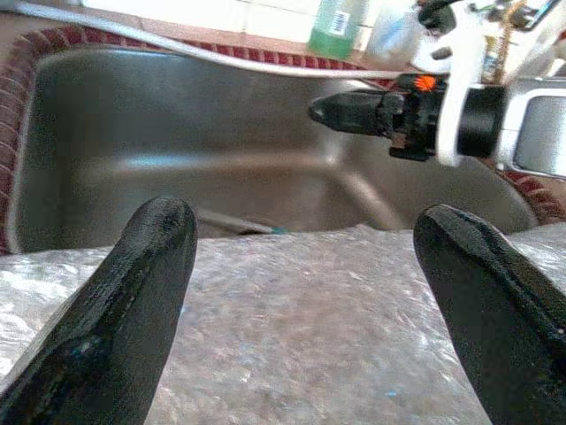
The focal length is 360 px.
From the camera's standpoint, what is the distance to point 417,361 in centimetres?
11.8

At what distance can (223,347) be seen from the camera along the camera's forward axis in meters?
0.10

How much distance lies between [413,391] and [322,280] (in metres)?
0.05

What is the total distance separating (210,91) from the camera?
16.46 inches

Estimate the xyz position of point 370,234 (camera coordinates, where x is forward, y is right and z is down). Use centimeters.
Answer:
(16.1, 3.8, 1.0)

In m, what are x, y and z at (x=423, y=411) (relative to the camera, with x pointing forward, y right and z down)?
(0.108, 0.042, 0.060)

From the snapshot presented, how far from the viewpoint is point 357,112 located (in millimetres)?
280

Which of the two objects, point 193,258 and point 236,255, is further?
point 236,255

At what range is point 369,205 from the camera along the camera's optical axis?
0.51 meters

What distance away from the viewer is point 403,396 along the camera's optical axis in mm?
109

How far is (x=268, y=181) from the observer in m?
0.50

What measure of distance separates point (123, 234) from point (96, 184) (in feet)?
1.16

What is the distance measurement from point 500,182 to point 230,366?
0.36 meters

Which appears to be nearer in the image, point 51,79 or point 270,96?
point 51,79

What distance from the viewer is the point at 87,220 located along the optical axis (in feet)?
1.17

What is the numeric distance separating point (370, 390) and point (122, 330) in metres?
0.08

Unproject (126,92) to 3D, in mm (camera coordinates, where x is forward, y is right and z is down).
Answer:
(378, -169, -126)

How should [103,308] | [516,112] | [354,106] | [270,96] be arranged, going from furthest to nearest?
[270,96] → [354,106] → [516,112] → [103,308]

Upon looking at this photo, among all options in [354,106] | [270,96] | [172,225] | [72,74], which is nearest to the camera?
[172,225]

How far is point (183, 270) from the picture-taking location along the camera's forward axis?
0.286 ft

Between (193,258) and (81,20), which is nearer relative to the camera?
(193,258)

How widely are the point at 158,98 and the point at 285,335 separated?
359 millimetres
